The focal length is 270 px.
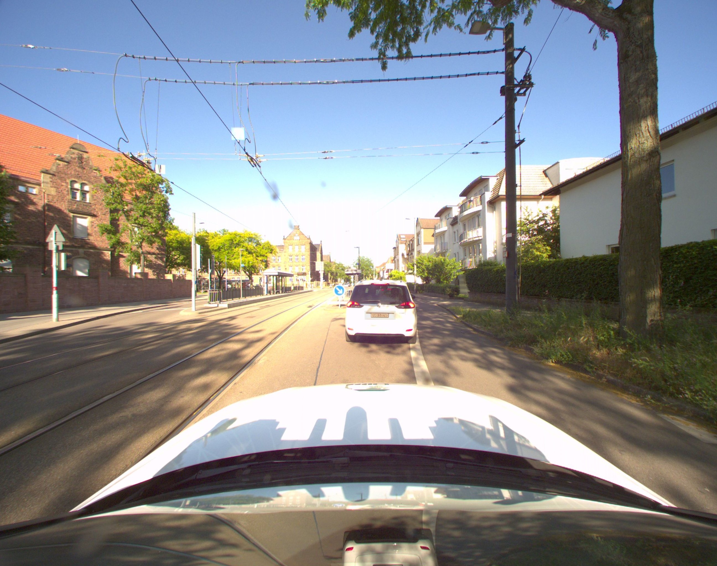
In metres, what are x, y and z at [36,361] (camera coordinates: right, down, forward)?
(-7.07, 1.71, 5.80)

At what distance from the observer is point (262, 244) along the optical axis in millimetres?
57194

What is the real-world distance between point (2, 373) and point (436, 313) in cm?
1329

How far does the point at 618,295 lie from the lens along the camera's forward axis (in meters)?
4.77

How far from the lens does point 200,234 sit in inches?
2288

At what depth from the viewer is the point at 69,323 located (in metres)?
11.1

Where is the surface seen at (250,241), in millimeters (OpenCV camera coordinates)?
(-24761, -8508, 58702)

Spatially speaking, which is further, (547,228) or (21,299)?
(547,228)

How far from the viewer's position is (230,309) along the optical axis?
1727 cm

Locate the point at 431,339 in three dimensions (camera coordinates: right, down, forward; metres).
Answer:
(1.81, 1.54, 7.16)

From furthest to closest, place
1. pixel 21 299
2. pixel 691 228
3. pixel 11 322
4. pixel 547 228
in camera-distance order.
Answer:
pixel 547 228 → pixel 21 299 → pixel 11 322 → pixel 691 228

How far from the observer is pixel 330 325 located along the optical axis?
31.4 ft

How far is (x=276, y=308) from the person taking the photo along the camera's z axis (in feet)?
55.9

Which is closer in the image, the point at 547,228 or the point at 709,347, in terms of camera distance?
the point at 709,347

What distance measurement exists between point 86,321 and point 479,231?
92.0 ft

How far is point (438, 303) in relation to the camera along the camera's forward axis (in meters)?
18.6

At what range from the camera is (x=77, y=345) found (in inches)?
287

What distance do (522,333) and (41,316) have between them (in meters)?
20.6

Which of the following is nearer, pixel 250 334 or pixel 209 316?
pixel 250 334

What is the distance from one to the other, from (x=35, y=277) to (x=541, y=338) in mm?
24787

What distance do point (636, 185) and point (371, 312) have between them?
5.35 m

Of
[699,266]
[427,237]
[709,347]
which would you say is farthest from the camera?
[427,237]

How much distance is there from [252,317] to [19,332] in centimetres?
723
